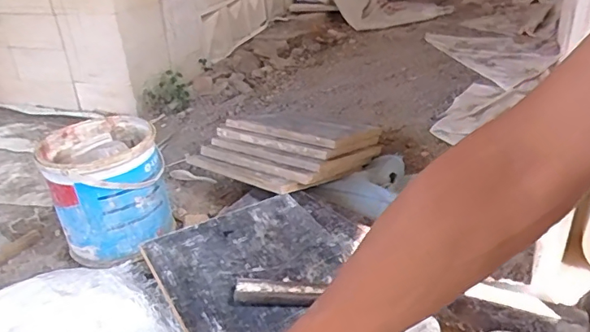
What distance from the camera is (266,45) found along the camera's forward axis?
170.4 centimetres

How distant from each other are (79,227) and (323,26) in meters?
1.498

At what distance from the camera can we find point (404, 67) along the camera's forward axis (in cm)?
153.8

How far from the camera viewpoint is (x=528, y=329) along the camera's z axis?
1.572 feet

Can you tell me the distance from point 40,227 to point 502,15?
6.319 feet

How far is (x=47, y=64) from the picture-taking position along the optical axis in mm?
1190

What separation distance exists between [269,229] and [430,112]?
681 mm

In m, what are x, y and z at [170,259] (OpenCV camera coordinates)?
(-0.168, 0.127, 0.639)

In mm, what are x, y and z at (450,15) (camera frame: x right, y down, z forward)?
(673, -649, 2050)

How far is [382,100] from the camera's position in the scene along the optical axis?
1.291 metres

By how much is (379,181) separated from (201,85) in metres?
0.734

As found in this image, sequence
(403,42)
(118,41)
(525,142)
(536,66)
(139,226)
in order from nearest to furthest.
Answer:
(525,142), (139,226), (118,41), (536,66), (403,42)

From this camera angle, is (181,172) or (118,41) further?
(118,41)

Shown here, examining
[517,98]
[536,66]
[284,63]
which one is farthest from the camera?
[284,63]

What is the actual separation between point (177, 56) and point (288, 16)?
831 mm

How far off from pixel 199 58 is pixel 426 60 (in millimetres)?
754

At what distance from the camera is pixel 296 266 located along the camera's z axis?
64.8 centimetres

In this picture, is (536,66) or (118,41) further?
(536,66)

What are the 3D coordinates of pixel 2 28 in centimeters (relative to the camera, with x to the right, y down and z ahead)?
(-73.0, -34.3, 118.0)

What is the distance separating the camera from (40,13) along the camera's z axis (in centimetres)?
112.8

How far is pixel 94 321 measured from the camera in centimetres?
62.8

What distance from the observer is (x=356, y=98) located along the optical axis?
1.333 meters

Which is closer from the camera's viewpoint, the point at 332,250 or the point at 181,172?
the point at 332,250
